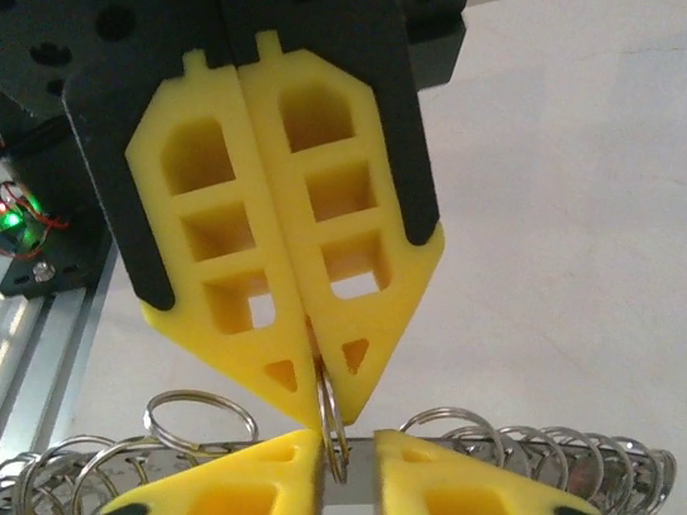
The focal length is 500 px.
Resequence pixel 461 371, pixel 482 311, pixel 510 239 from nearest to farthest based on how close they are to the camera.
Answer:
pixel 461 371 < pixel 482 311 < pixel 510 239

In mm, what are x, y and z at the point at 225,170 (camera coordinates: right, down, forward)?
(-20, -15, 84)

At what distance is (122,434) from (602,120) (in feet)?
1.246

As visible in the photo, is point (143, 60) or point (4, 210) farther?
point (4, 210)

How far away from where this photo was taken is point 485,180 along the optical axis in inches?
13.53

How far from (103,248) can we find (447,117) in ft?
0.935

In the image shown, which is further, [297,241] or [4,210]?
[4,210]

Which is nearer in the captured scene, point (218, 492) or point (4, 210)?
point (218, 492)

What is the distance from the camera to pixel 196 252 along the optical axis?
0.079 m

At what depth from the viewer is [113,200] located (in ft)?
0.246

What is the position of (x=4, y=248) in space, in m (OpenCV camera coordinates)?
(-0.253, -0.007, 0.368)

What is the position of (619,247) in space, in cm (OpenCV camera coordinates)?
(15.5, -0.6, 27.9)

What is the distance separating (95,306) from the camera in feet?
1.057

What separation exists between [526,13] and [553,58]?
0.380 ft

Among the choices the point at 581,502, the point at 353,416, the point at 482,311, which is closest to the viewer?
the point at 581,502

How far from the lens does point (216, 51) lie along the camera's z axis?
0.073 meters

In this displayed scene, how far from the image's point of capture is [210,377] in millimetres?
263

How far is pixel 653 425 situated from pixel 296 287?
0.197 meters

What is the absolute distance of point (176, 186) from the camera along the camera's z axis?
0.078 m

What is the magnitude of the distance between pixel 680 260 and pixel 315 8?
0.886 feet

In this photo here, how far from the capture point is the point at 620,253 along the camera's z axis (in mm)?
276

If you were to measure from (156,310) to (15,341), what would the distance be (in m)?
0.297

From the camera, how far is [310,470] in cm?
7.3
